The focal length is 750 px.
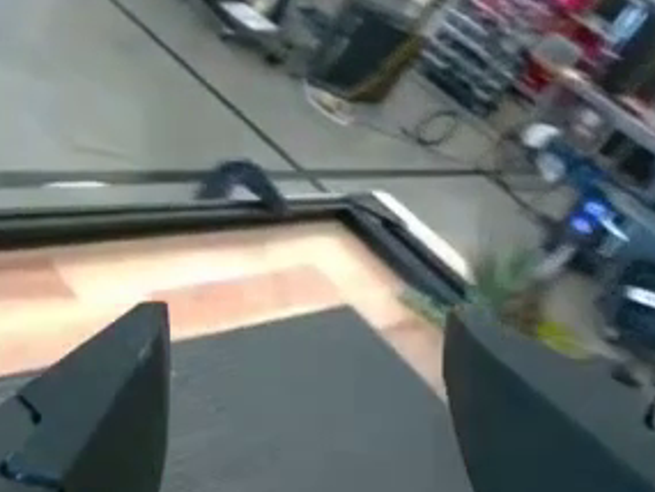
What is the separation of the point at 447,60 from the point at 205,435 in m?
3.785

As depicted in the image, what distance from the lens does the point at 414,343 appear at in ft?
2.494

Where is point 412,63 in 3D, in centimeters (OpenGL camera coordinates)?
(45.7, 100.9, -412.5)

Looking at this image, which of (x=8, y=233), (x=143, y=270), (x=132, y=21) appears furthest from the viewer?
(x=132, y=21)

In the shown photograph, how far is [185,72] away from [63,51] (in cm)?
72.7

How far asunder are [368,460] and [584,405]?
19.26 inches

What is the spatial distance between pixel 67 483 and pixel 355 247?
833 mm

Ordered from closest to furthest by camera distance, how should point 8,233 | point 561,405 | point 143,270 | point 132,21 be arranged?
point 561,405 < point 8,233 < point 143,270 < point 132,21

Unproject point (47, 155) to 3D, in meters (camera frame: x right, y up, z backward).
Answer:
(-0.898, 0.290, -2.289)

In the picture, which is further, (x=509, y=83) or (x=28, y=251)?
(x=509, y=83)

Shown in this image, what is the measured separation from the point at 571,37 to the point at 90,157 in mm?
2488

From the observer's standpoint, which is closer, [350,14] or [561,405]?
[561,405]

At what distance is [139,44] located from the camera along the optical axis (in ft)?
11.827

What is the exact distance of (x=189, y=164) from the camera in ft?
9.333

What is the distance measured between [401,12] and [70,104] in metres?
1.995

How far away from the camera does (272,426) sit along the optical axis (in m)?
0.511

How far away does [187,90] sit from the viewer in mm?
3436

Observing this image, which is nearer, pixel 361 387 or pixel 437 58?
pixel 361 387

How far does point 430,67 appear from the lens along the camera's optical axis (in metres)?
4.067

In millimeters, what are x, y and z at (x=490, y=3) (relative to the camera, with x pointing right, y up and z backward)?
(829, 1251, -3874)

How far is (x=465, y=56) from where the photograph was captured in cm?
397.5

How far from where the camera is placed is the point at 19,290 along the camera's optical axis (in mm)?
458

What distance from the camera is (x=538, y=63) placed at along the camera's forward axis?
150.32 inches
